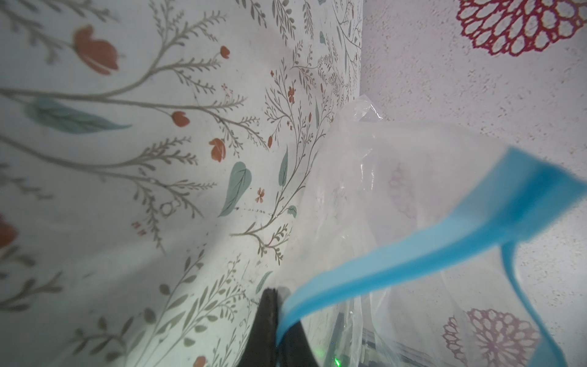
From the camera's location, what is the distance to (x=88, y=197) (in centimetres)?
6.3

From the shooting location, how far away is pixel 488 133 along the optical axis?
430 mm

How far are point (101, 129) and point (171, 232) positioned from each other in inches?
1.74

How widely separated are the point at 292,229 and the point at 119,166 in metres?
0.158

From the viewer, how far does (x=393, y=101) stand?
495 mm

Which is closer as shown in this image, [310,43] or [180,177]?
[180,177]

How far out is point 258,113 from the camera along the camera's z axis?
136 mm

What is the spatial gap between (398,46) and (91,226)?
0.601 metres

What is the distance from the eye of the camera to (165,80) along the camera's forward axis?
0.081m

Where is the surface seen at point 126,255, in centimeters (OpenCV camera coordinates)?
(-5.4, 2.5, 7.4)

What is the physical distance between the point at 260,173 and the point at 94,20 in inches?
3.96

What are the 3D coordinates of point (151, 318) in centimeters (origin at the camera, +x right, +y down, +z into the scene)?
(-5.1, 5.2, 8.3)

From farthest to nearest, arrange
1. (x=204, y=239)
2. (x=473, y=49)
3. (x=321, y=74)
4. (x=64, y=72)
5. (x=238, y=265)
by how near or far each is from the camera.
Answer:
(x=473, y=49) → (x=321, y=74) → (x=238, y=265) → (x=204, y=239) → (x=64, y=72)

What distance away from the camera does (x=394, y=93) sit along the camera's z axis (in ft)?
1.606

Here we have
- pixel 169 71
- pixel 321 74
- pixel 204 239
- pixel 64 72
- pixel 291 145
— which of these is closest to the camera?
pixel 64 72

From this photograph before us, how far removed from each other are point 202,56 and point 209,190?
0.196 feet

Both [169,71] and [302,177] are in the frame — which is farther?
[302,177]

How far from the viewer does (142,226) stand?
0.078 m

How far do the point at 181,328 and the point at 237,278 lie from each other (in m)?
0.040

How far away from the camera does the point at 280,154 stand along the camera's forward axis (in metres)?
0.166

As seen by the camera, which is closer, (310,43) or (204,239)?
(204,239)

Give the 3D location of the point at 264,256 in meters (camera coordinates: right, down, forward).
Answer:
(-0.009, 0.053, 0.157)

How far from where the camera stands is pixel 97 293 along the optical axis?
0.220 feet
